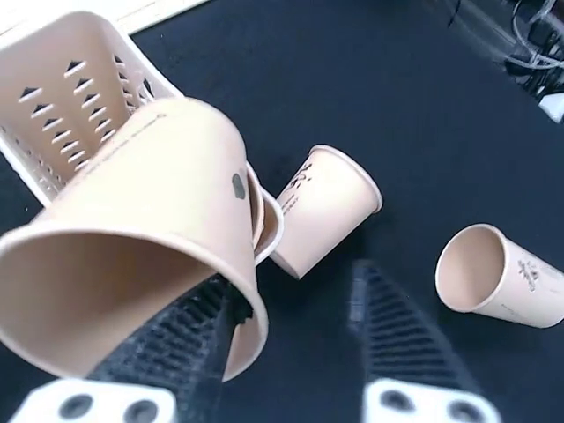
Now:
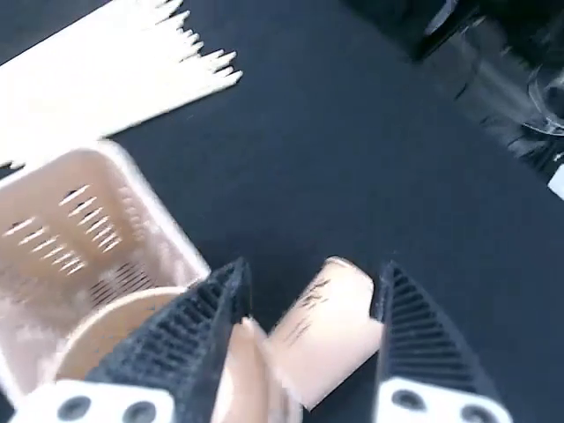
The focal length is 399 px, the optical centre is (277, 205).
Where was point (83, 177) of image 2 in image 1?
[83, 50]
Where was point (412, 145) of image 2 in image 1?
[391, 52]
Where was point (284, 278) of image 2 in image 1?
[273, 175]
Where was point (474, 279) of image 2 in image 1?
[449, 173]
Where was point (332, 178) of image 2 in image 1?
[315, 84]
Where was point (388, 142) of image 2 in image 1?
[368, 49]
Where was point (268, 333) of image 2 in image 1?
hidden
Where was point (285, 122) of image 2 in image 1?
[269, 31]
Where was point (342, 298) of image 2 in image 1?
[326, 176]
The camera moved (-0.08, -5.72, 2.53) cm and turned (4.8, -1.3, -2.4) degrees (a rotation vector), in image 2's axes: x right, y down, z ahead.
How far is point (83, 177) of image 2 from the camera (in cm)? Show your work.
Match in image 1: (83, 50)
Lens distortion: small
With the camera's turn undone = (83, 50) rotated by (-4.8, 1.3, 2.4) degrees = (105, 81)
Shift in y = 81 - 177 = -96 px
Pixels from centre = 81 - 205 = -124 px
Depth = (focal length * move down - pixels from centre * move ahead) / shift = (399 * (-5.72) - (-124) * 2.53) / (-96) = (-2282.28 - (-313.72)) / (-96) = -1968.56 / (-96) = 20.5 cm
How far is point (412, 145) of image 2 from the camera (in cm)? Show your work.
Match in image 1: (391, 52)
Lens distortion: small
With the camera's turn undone = (391, 52) rotated by (-4.8, 1.3, 2.4) degrees = (403, 93)
Shift in y = 93 - 145 = -52 px
Pixels from centre = 93 - 205 = -112 px
Depth = (focal length * move down - pixels from centre * move ahead) / shift = (399 * (-5.72) - (-112) * 2.53) / (-52) = (-2282.28 - (-283.36)) / (-52) = -1998.92 / (-52) = 38.4 cm
